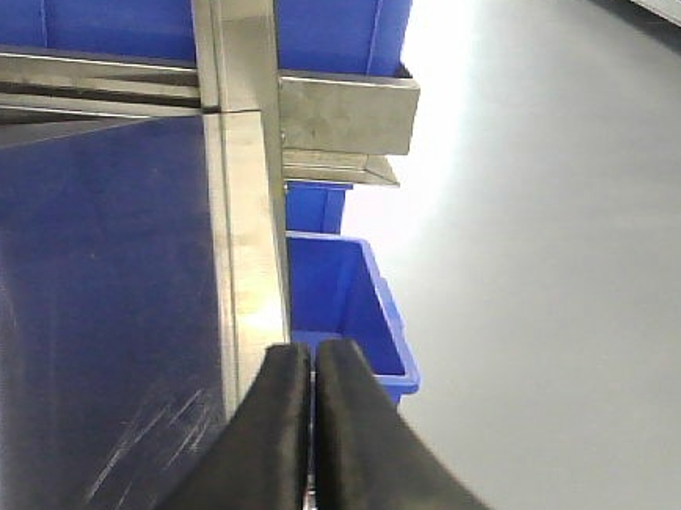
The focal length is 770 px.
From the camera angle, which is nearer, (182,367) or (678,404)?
(182,367)

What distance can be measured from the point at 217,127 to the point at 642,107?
7.997 feet

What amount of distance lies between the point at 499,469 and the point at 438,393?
0.20 m

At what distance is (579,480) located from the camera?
1.33m

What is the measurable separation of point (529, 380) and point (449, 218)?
2.069 ft

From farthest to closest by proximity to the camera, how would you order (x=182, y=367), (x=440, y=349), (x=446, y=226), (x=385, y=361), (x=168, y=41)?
(x=446, y=226) → (x=440, y=349) → (x=385, y=361) → (x=168, y=41) → (x=182, y=367)

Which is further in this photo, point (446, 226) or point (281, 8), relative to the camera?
point (446, 226)

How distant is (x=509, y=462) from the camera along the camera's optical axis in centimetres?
135.9

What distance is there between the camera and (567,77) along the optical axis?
2.98m

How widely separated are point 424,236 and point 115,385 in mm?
1671

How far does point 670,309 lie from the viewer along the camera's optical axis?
67.86 inches

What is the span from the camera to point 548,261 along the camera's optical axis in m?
1.89

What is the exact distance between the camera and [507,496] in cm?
129.8

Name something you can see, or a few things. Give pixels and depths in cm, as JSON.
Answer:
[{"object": "smaller blue bin", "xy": [347, 300], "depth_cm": 126.3}]

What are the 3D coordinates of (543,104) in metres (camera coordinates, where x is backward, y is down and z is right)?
(-2.760, -0.534, 0.717)

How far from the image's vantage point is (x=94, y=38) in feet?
2.23

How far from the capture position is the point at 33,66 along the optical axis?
64.1 cm

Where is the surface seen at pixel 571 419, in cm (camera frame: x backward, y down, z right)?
(-144.6, 29.5, 41.4)
